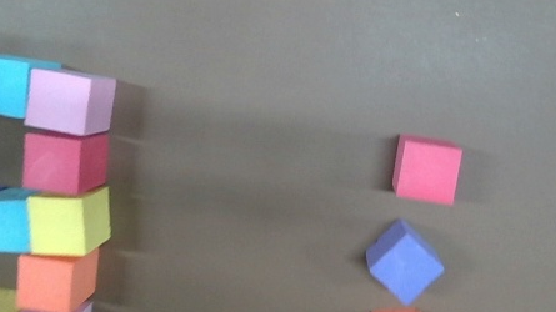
Input: how wide the pink block near column 427, row 162 is in meters? Roughly is fine. Use a full sentence.
Output: The breadth of the pink block near column 427, row 162 is about 0.06m.
